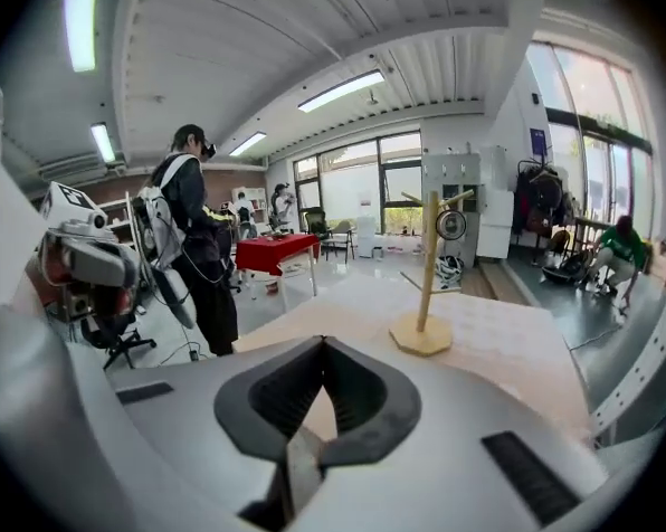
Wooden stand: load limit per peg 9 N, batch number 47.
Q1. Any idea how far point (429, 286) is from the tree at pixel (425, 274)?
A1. 0.1 feet

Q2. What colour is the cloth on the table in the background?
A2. Red

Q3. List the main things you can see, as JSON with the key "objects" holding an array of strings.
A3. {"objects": ["gripper jaws", "wooden stand with pegs", "pale tabletop", "table with a cloth", "people", "chairs", "windows", "ceiling lights"]}

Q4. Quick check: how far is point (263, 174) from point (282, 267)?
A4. 14.8 feet

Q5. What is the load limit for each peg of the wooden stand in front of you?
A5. The load limit for each peg is 9 N.

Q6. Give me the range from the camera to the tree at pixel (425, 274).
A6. 1.1 feet

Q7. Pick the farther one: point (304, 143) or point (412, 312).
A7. Point (304, 143)

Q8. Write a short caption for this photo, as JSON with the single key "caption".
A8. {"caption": "A gripper's view of a wooden stand on a table in a bright workshop with people in the background"}

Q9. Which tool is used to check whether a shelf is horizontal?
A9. A spirit level

